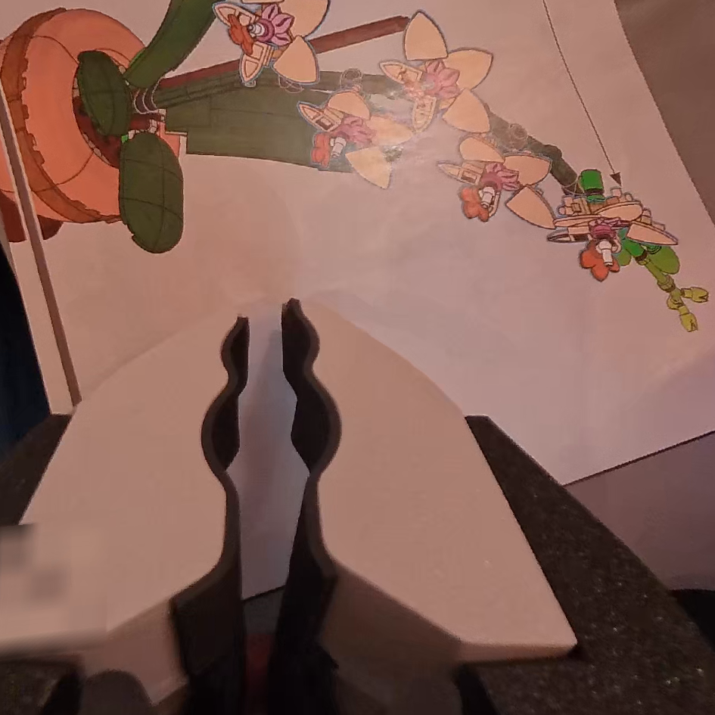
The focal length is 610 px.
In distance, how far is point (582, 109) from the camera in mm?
178

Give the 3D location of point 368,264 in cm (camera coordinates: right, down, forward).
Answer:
(0.1, -2.3, 15.5)

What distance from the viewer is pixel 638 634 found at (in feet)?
0.227

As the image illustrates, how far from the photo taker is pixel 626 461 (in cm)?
15.7

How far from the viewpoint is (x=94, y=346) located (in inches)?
5.36

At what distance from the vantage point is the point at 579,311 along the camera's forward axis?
0.536 feet

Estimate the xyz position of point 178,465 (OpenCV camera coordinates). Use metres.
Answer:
(-0.026, 0.015, 0.082)

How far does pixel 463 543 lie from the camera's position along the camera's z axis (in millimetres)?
77

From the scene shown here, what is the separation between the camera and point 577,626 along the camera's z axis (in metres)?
0.069

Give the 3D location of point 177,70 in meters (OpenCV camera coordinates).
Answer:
(-0.049, -0.075, 0.156)

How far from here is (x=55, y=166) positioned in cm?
14.4

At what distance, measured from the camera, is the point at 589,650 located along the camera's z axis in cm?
6.7
